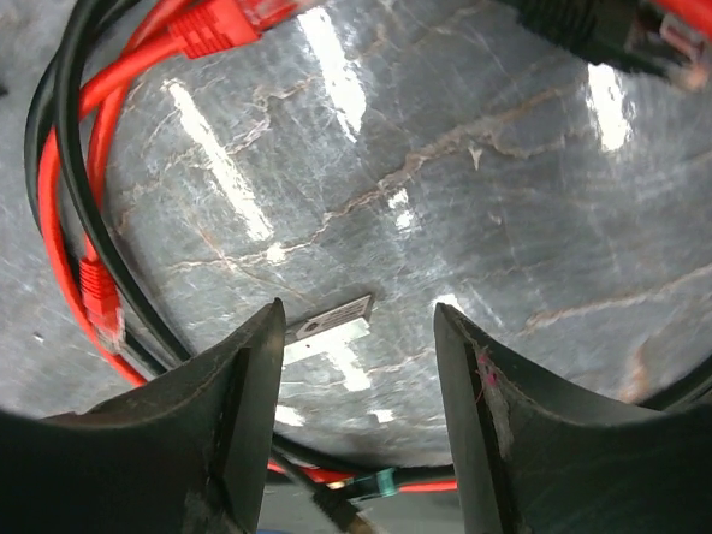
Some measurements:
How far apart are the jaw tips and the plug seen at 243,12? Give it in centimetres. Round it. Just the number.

9

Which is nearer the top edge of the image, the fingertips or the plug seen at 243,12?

the plug seen at 243,12

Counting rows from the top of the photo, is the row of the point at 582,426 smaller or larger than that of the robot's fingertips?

larger

